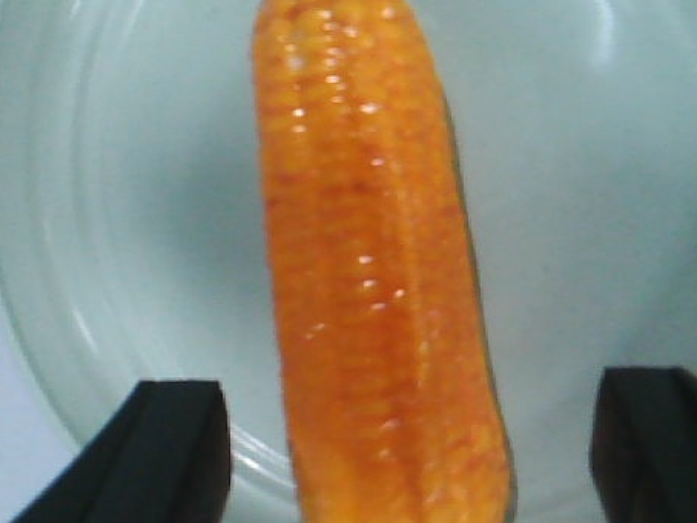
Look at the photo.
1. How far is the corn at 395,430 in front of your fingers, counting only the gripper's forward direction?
1.5 cm
